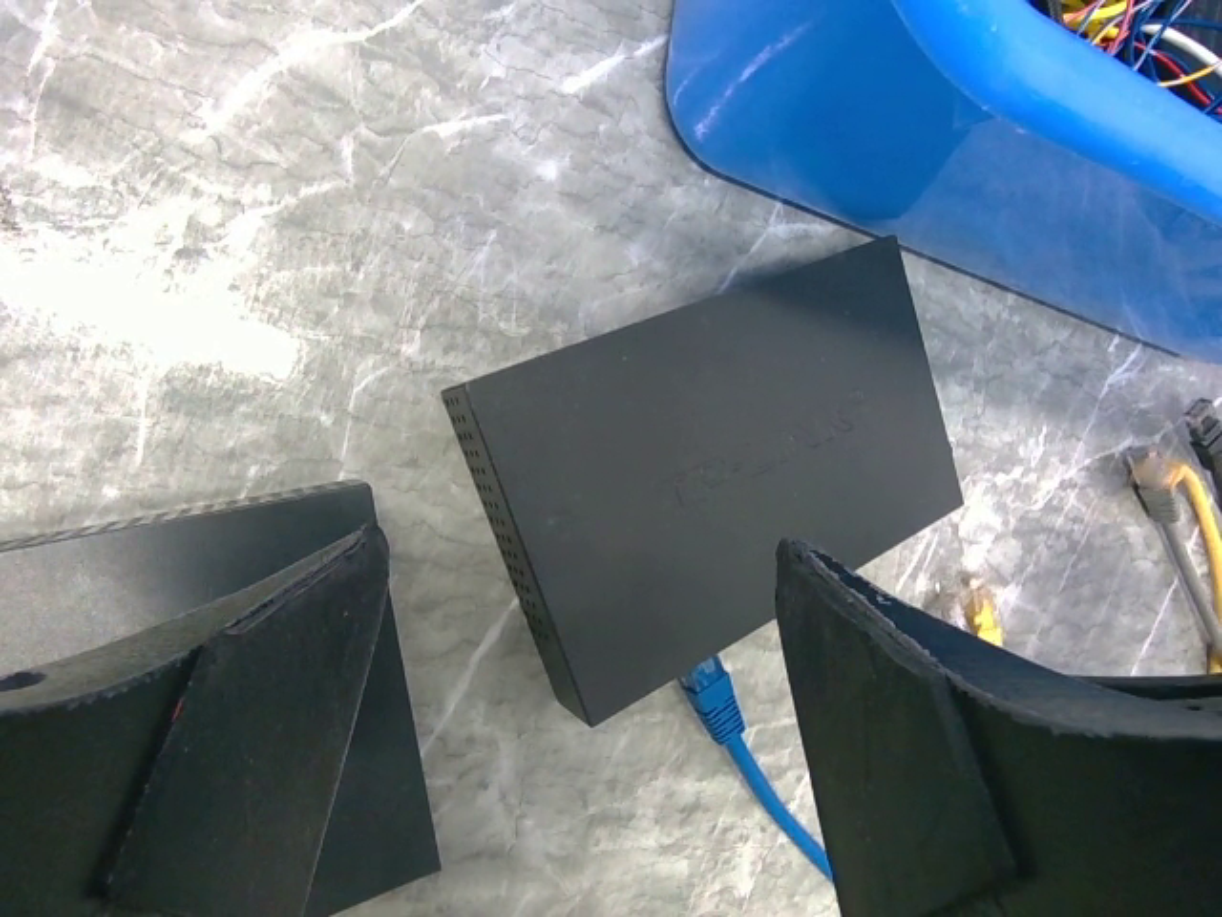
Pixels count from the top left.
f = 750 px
If the blue bin at x=951, y=125 were slid to the dark vented box at x=646, y=457, which way would it move in the image, down or up?
down
For the blue bin at x=951, y=125, the stationary target, which direction must the dark vented box at x=646, y=457 be moved horizontally in the image?
right
Does the dark vented box at x=646, y=457 have a width smaller than 200 millimetres? Reply YES or NO.
YES
